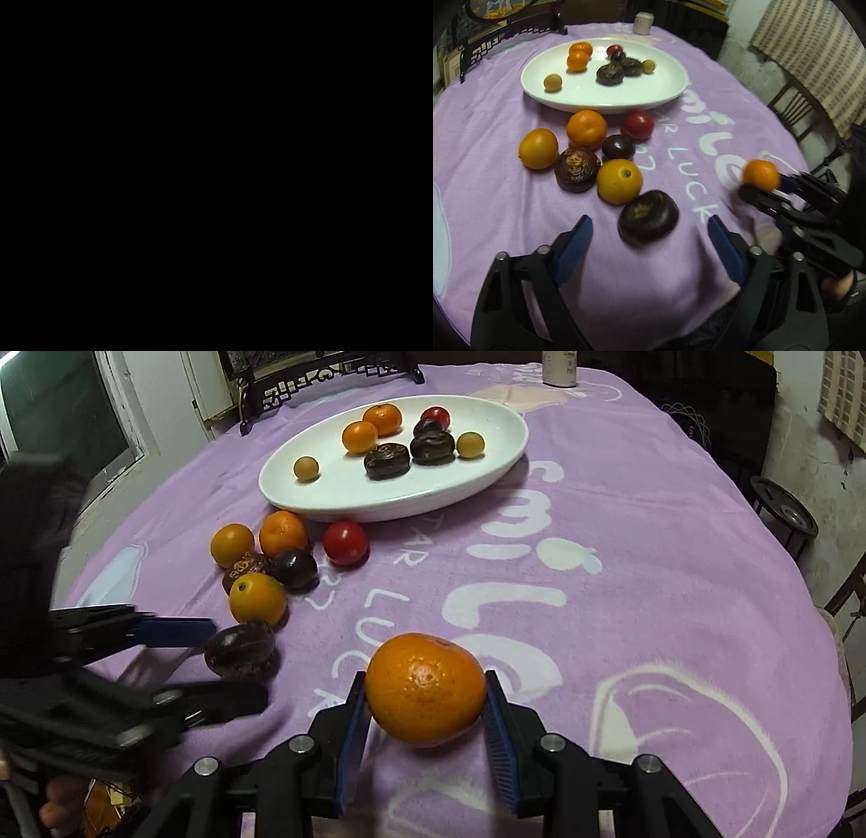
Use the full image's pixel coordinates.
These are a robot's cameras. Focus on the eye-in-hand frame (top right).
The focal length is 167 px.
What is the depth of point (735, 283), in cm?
10.9
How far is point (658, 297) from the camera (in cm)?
9.6
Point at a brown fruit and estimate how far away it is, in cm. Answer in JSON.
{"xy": [576, 173], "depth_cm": 12.0}
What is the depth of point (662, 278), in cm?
10.6
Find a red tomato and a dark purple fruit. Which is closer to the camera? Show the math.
Red tomato: at (637, 125), depth ≈ 15.9 cm
Dark purple fruit: at (648, 217), depth ≈ 10.5 cm
Depths: 10.5 < 15.9
Closer to the camera: dark purple fruit
